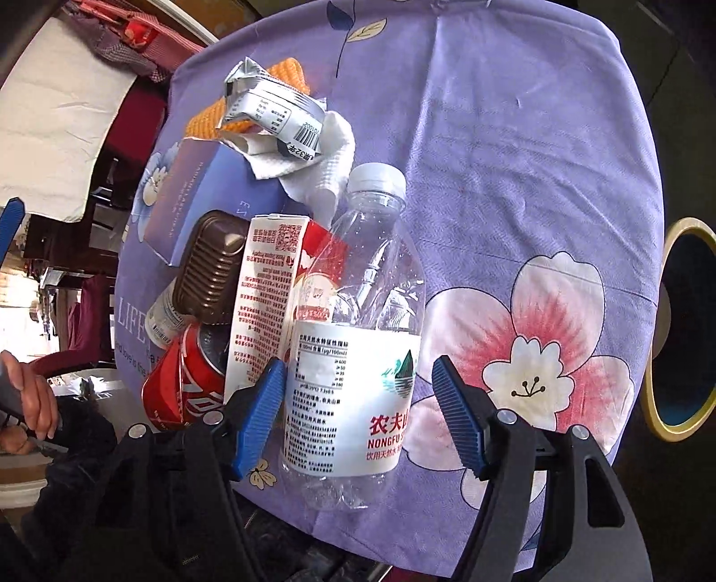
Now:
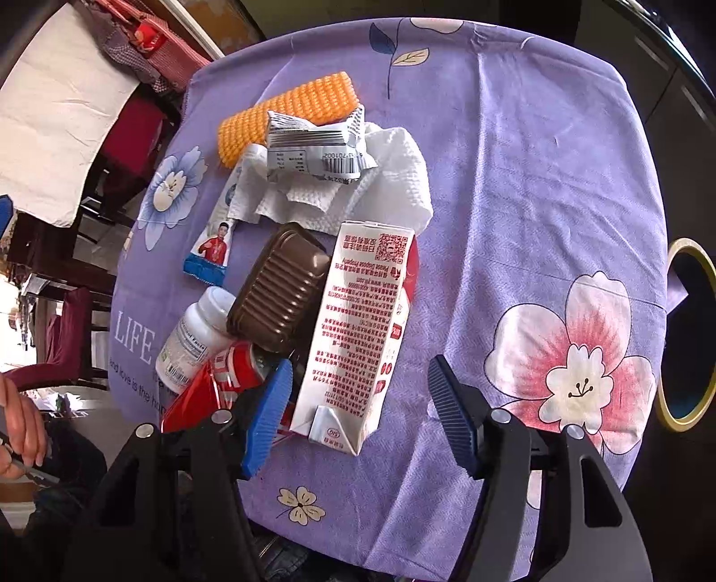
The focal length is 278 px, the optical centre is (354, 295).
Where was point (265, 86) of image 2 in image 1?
hidden
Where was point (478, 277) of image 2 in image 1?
[406, 258]
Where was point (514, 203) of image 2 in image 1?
[454, 174]
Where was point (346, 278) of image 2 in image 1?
[255, 268]
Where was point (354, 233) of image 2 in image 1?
[260, 226]
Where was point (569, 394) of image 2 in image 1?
[513, 393]
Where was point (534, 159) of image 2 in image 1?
[486, 124]
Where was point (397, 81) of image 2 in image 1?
[347, 58]
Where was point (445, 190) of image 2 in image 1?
hidden
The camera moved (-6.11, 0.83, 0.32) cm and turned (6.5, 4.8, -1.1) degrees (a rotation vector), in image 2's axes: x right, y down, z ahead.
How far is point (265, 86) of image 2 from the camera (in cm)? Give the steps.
Match in image 1: hidden, so can't triangulate
Depth by eye: about 26.1 cm
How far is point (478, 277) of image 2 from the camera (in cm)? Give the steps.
Match in image 1: (406, 258)
Lens distortion: too large to triangulate
Depth by eye: about 16.2 cm
